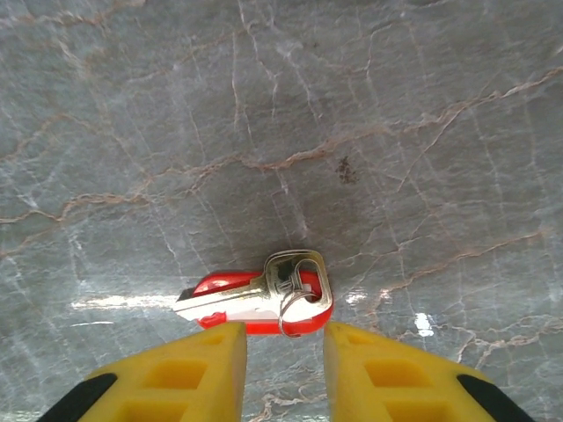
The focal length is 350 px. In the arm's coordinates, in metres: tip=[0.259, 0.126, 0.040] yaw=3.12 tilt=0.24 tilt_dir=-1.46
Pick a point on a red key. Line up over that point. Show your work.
Red key: pixel (251, 303)
Where the gripper would land: (288, 296)
Error right in the image ≈ -0.013 m
Error up in the image ≈ -0.003 m
Image right, in the arm's axes = (cos(yaw), sin(yaw)) = (cos(3.12), sin(3.12)) = (-1.000, 0.022)
Image up, in the arm's axes = (-sin(yaw), cos(yaw)) = (-0.022, -1.000)
Move = error right × image right + error up × image up = -0.013 × (-1.000, 0.022) + (-0.003) × (-0.022, -1.000) = (0.013, 0.003) m
New position = tip + move = (0.259, 0.126) + (0.013, 0.003) = (0.272, 0.129) m
Distance to move = √(0.013² + 0.003²) = 0.013 m
Lined up to begin with (within 0.02 m)? 0.013 < 0.02, so yes
